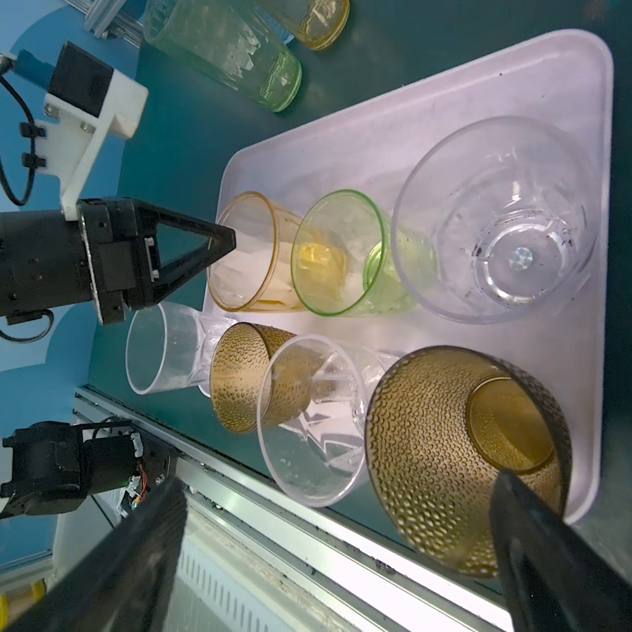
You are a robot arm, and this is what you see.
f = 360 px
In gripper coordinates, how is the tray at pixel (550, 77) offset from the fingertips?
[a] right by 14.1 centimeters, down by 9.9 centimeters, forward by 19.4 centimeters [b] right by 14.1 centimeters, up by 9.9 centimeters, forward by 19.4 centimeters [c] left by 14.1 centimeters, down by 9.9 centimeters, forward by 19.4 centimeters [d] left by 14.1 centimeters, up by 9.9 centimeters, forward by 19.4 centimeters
[b]
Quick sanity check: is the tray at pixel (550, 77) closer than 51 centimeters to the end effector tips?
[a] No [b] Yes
[b]
